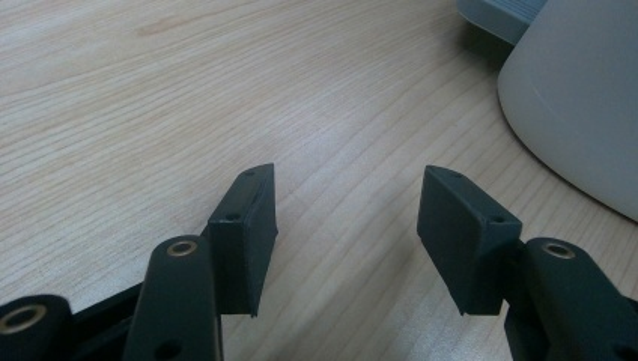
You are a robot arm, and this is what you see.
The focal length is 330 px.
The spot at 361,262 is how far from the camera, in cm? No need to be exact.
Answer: 11
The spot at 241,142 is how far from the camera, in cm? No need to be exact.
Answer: 13
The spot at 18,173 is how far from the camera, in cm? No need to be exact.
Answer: 11
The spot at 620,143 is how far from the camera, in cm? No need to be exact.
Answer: 11
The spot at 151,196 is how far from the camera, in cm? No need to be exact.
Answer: 11
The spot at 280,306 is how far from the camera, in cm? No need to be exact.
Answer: 10
